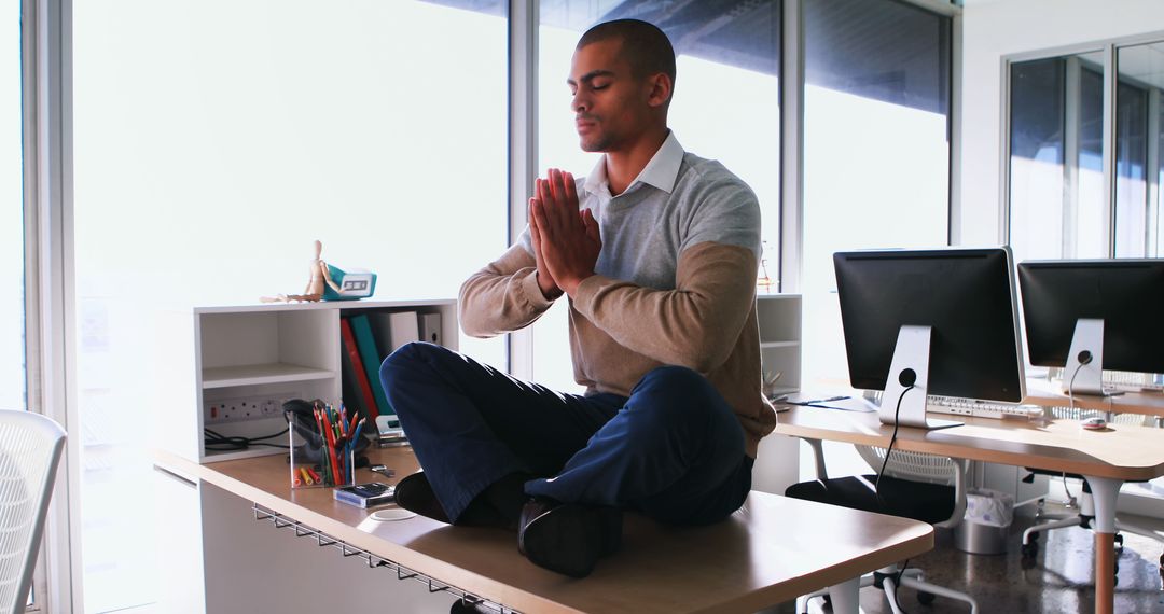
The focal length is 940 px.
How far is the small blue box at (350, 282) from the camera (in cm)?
258.4
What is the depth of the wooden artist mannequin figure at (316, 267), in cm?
254.5
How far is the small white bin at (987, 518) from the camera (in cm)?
394.3
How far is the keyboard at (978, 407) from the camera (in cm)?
292.6
